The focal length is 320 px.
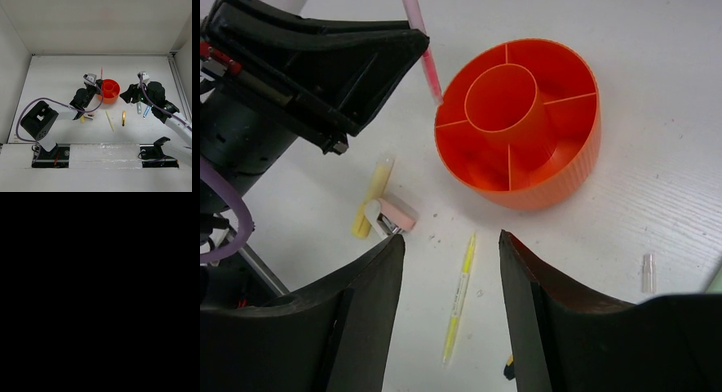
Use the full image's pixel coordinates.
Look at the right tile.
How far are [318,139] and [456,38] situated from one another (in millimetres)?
319

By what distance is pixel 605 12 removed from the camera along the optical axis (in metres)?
0.372

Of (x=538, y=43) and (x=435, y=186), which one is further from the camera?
(x=435, y=186)

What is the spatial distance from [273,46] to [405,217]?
9.45 inches

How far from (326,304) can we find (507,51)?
0.291m

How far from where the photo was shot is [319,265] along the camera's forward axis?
1.491 feet

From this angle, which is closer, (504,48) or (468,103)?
(468,103)

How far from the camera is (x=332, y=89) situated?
8.37 inches

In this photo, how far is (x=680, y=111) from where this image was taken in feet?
1.023

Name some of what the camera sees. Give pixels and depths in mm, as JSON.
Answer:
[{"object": "thin yellow pencil", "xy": [459, 298], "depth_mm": 356}, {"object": "pink-white stapler", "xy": [389, 219], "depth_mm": 396}, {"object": "pale yellow marker", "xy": [374, 196], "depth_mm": 432}]

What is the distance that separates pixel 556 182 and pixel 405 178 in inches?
8.96

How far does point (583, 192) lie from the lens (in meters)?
0.331

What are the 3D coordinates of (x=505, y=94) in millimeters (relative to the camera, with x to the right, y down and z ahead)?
(39, -94, 292)

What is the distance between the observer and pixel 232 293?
0.471m

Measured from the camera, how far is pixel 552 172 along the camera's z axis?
0.329 meters

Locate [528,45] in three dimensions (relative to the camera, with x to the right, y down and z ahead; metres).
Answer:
(0.060, -0.140, 0.295)

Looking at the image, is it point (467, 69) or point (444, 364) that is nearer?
point (467, 69)

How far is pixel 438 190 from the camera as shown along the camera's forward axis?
40.5 cm
